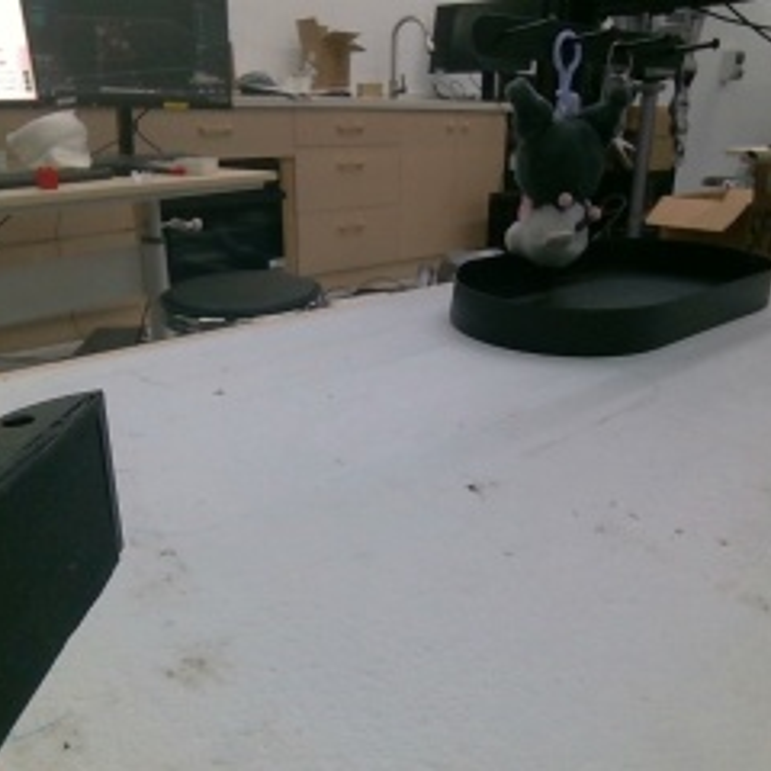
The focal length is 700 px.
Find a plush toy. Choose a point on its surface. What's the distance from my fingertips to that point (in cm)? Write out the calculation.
Where the fingertips would meet: pixel (438, 431), depth ≈ 11.4 cm
Plush toy: pixel (560, 139), depth ≈ 49.7 cm
Forward = object depth − fingertip depth = 49.7 − 11.4 = 38.3 cm
Right of the fingertips ≈ 12.0 cm
Down from the fingertips ≈ -18.3 cm
Total distance = √(forward² + right² + down²) = √(38.3² + 12.0² + (-18.3)²) = 44.1 cm
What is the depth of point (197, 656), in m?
0.187
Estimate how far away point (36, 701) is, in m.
0.172
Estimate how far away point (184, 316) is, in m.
1.267
